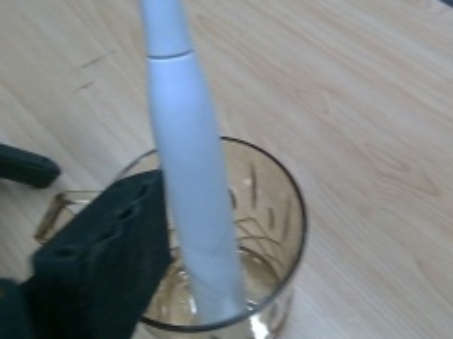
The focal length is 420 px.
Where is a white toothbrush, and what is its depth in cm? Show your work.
Pixel: (187, 147)
Edges: (154, 133), (217, 121)
Apparent span = sqrt((217 - 154)^2 + (133 - 121)^2) = 64 px
Actual span ≈ 2.2 cm
Distance = focal length * actual span / apparent span = 420 * 2.2 / 64 = 14.4 cm
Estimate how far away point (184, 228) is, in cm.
16.4
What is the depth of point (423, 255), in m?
0.254
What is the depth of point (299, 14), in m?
0.378
